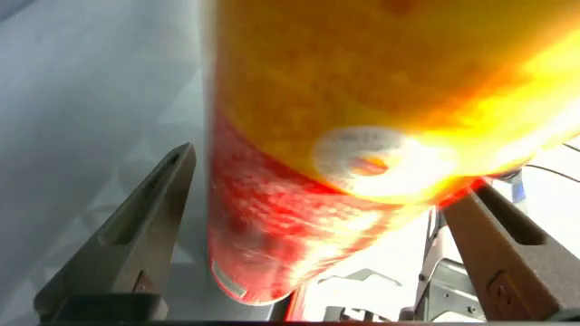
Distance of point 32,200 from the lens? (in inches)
7.3 in.

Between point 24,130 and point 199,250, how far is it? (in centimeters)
14.9 cm.

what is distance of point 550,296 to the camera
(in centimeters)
6.5 cm.

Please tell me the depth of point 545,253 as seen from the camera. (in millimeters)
74 mm.

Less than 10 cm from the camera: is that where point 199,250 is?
No.

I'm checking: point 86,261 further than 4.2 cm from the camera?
Yes.

